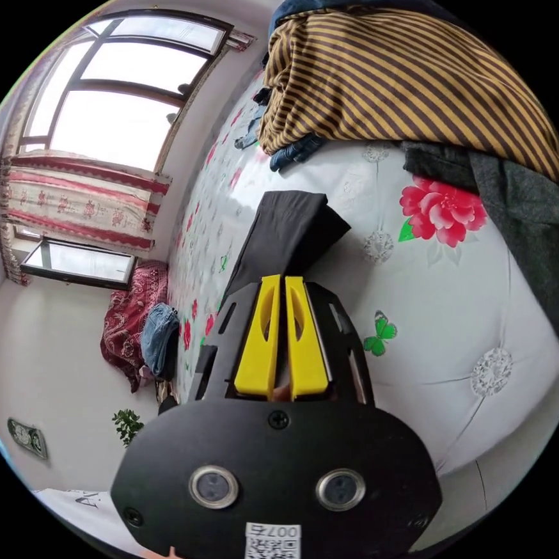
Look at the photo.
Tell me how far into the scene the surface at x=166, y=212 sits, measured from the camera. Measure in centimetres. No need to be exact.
around 164 cm

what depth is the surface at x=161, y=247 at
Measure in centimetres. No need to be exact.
around 187 cm

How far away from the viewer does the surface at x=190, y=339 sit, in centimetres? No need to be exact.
around 68 cm

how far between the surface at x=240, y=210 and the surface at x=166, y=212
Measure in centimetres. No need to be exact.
around 170 cm

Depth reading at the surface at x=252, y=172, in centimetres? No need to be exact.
around 45 cm

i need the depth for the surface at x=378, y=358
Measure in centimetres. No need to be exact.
around 15 cm

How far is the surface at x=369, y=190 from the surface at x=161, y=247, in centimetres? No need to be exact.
around 228 cm

